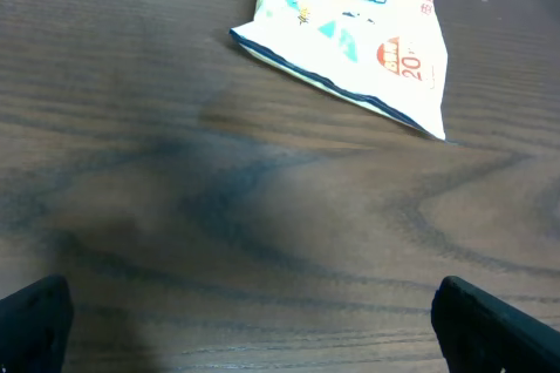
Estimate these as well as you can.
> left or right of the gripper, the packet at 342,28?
right
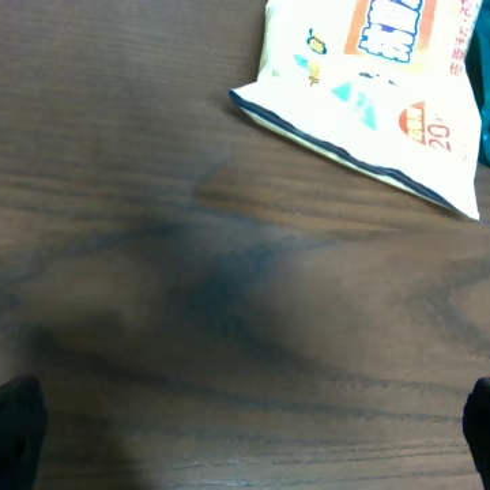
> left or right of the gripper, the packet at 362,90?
right
